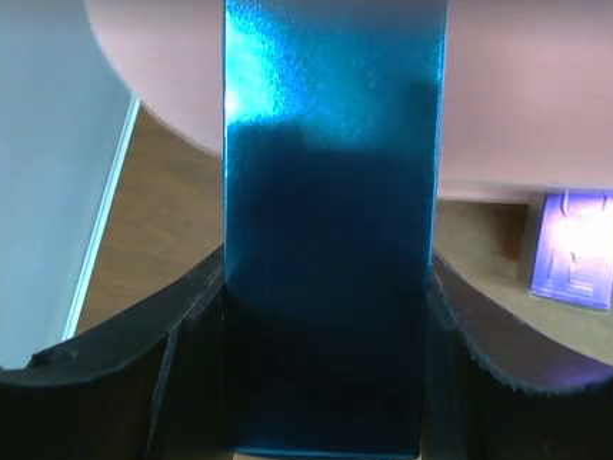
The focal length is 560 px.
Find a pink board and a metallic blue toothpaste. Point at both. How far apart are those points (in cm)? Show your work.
Pink board: at (582, 106), depth ≈ 16.4 cm
Metallic blue toothpaste: at (332, 220), depth ≈ 10.4 cm
Difference across the image ≈ 7.5 cm
Depth difference = 16.4 − 10.4 = 6.0 cm
Straight-line distance = √(difference across the image² + depth difference²) = √(7.5² + 6.0²) = 9.6 cm
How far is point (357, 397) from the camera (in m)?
0.104
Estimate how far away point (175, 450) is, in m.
0.075
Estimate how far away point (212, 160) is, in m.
0.377
